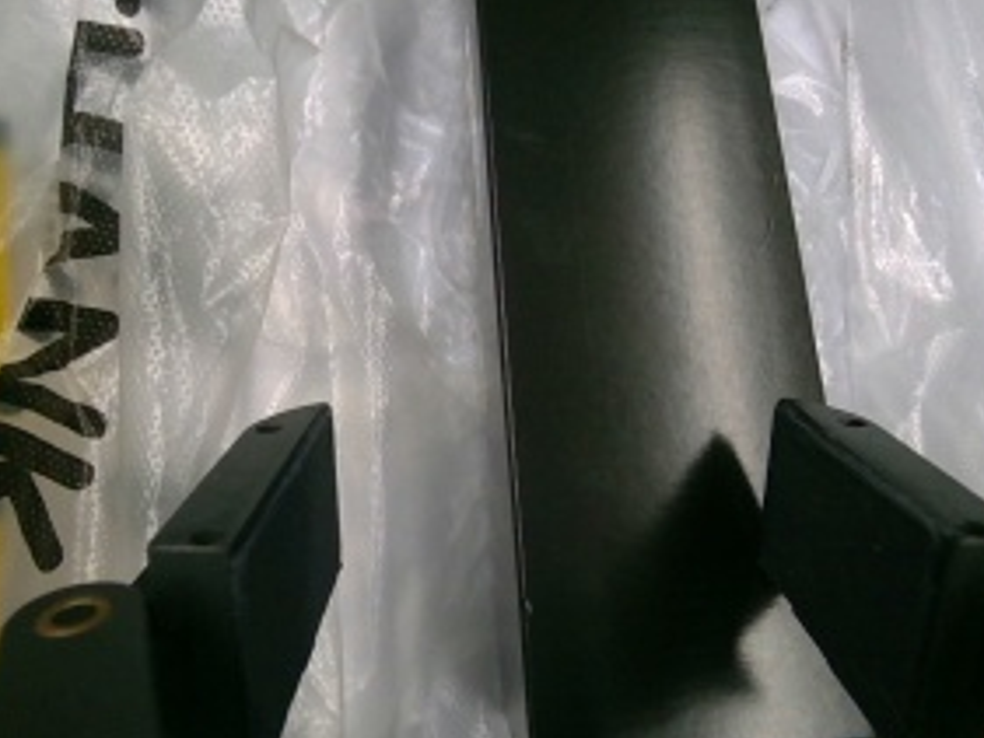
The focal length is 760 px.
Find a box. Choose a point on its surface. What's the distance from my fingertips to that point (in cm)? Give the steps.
Where the fingertips would meet: at (549, 446), depth ~ 11.2 cm
Box: at (642, 334), depth ~ 11.2 cm
Ahead = object depth - fingertip depth = 11.2 - 11.2 = 0.0 cm
Right of the fingertips ~ 1.4 cm
Down from the fingertips ~ -1.6 cm
Total distance = sqrt(ahead**2 + right**2 + down**2) = sqrt(0.0**2 + 1.4**2 + (-1.6)**2) = 2.1 cm
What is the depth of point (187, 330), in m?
0.128
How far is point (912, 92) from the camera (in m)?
0.173
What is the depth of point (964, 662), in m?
0.067
